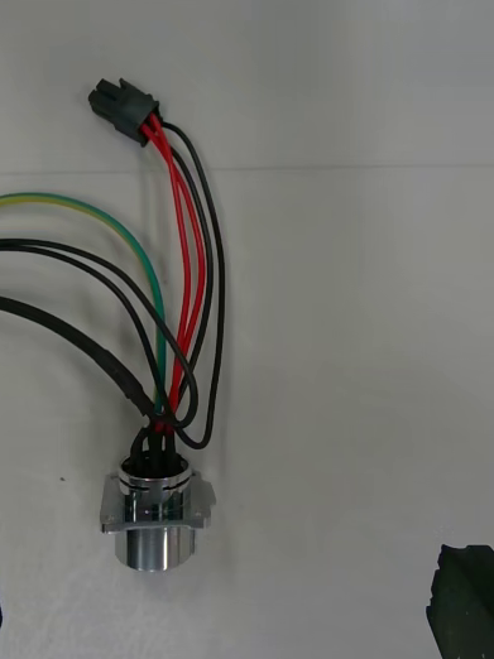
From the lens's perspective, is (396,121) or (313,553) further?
(396,121)

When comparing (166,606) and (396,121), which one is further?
(396,121)

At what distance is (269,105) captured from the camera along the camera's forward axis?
19.3cm

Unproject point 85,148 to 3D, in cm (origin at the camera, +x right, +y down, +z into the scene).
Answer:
(-6.0, -6.7, 18.1)

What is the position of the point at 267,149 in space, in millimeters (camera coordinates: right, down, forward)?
(8, -68, 190)

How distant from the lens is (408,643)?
0.163 m

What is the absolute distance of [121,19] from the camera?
0.631ft

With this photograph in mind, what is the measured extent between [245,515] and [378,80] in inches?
6.87

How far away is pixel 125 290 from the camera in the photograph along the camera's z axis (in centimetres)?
17.6

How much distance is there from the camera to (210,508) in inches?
6.43

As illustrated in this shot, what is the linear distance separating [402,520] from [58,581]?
116mm

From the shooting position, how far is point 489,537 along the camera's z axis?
17.3cm

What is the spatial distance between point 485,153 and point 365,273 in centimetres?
7.2

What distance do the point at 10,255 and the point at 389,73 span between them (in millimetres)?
163

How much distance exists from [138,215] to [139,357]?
5.2 cm

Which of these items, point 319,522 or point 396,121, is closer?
point 319,522

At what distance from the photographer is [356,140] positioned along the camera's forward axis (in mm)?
195

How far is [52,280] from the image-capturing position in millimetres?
172

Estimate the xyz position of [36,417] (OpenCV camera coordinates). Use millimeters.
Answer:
(-71, 30, 164)

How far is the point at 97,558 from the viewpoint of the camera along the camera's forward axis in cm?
15.7

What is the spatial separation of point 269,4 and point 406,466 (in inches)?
7.37
